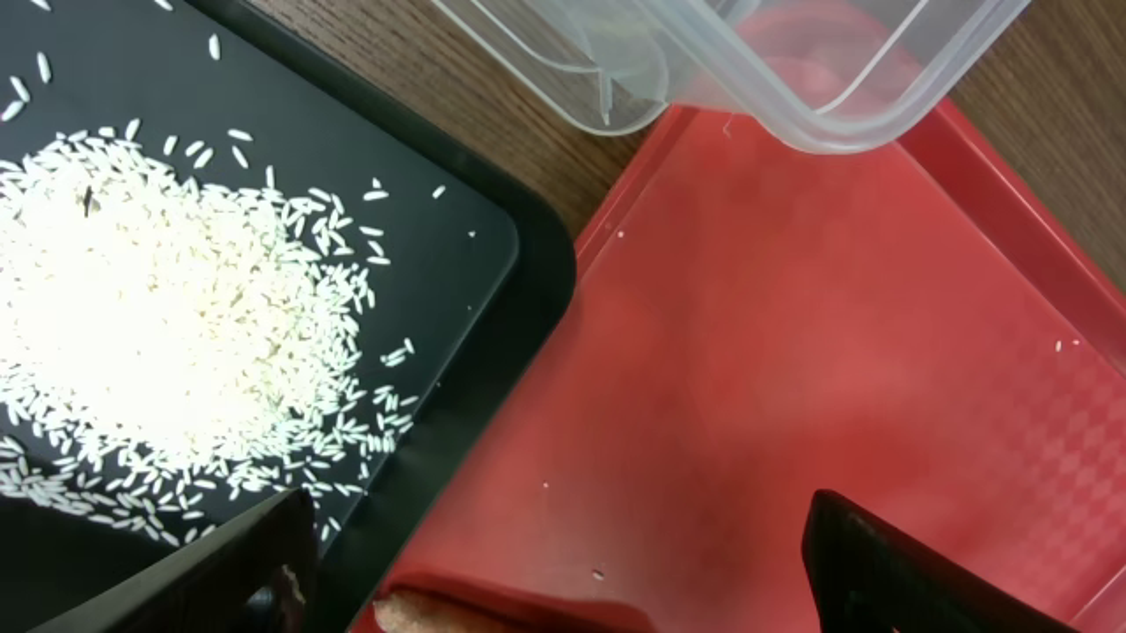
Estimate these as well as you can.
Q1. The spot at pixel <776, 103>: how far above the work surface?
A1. 4.0in.

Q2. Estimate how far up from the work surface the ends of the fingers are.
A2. 4.4in.

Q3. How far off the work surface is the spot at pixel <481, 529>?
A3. 0.0in.

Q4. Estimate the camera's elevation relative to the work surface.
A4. 7.5in.

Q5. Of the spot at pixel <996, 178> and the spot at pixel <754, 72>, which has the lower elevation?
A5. The spot at pixel <996, 178>.

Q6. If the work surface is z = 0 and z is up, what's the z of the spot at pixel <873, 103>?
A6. 4.0in.

